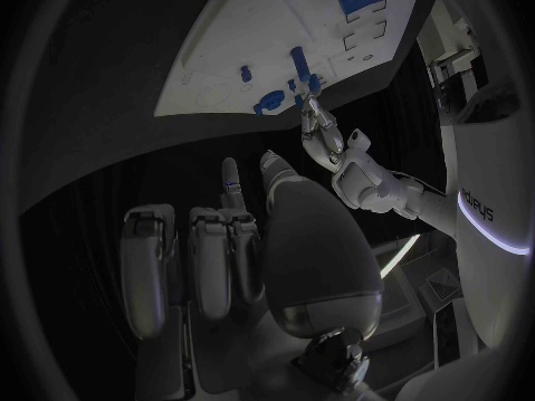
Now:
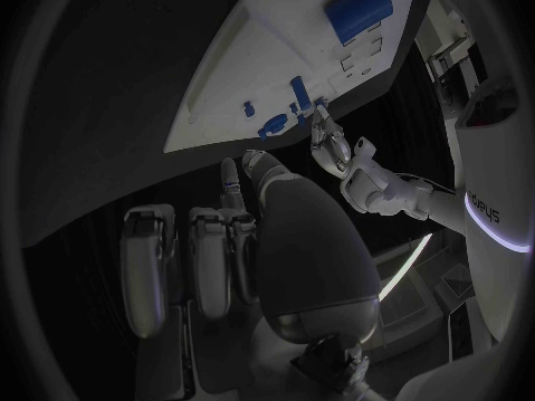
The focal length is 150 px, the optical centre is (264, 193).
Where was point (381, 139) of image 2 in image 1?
[375, 135]
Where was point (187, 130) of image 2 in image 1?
[179, 92]
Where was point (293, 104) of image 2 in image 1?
[291, 81]
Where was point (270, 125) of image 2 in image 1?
[267, 101]
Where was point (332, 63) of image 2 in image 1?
[334, 40]
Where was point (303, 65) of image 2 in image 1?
[305, 35]
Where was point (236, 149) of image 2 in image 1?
[229, 123]
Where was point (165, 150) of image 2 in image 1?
[156, 113]
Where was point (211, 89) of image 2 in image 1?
[209, 44]
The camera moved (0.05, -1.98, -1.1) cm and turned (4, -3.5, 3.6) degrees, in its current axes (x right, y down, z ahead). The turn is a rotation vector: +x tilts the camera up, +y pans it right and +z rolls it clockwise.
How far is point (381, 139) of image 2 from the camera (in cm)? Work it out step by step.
Same point in image 1: (375, 135)
Lens distortion: too large to triangulate
Depth ≈ 105.9 cm
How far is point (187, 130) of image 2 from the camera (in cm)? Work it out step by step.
Same point in image 1: (179, 92)
Lens distortion: too large to triangulate
Depth ≈ 20.3 cm
